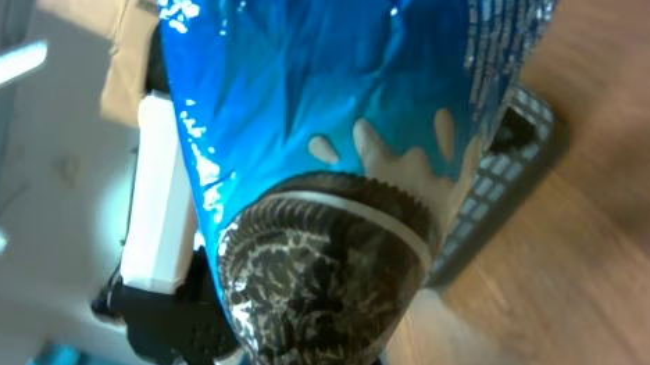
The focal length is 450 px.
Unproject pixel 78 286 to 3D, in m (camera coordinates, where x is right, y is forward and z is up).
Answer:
(-2.587, 4.537, -1.093)

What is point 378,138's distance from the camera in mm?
69

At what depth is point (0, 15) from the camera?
3.486m

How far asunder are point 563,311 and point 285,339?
526 millimetres

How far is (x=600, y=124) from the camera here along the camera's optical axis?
57.8 centimetres

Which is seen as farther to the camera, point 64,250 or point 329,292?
point 64,250

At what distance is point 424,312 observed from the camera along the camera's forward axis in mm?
732

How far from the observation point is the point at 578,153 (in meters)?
0.590

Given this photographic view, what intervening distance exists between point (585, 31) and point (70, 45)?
3.932 m

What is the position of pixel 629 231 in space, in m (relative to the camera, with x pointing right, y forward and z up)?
(0.312, 0.477, -0.050)

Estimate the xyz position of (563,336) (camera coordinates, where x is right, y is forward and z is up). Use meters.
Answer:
(0.254, 0.491, -0.165)

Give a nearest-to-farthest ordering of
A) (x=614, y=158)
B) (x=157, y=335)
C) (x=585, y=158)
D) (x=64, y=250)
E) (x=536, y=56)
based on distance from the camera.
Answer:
(x=157, y=335), (x=614, y=158), (x=585, y=158), (x=536, y=56), (x=64, y=250)

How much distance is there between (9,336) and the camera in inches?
183.72

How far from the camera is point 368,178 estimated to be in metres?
0.068

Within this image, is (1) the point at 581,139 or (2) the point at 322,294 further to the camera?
(1) the point at 581,139

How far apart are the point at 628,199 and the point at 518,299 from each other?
0.169 m

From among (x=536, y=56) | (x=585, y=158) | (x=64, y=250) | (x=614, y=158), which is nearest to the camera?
(x=614, y=158)

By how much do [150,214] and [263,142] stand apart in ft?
1.081

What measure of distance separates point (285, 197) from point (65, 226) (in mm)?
4931

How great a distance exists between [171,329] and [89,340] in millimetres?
5363

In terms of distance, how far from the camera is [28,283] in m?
4.494

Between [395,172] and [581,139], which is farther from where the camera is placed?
[581,139]

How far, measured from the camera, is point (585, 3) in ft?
2.341
